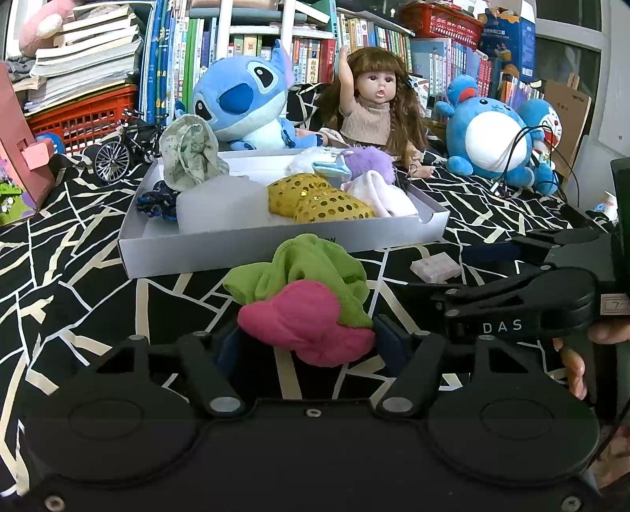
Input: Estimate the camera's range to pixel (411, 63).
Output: around 593 millimeters
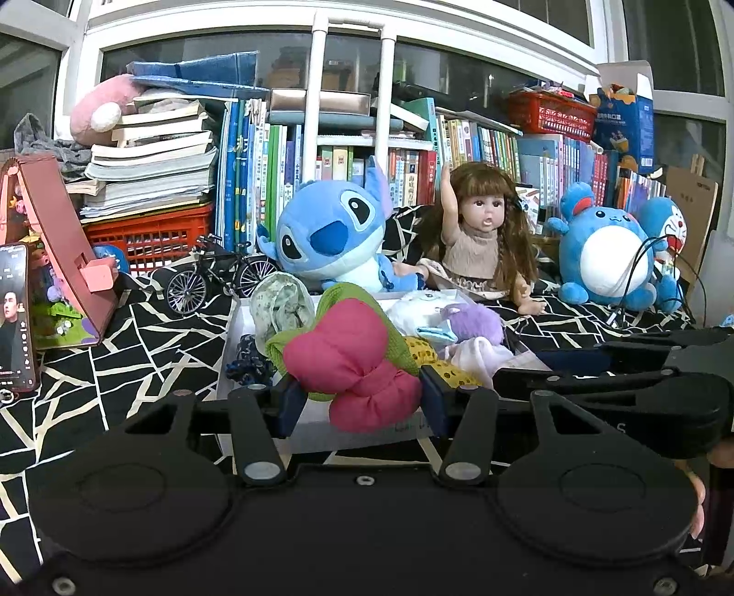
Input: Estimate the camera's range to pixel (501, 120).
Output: around 625 millimeters
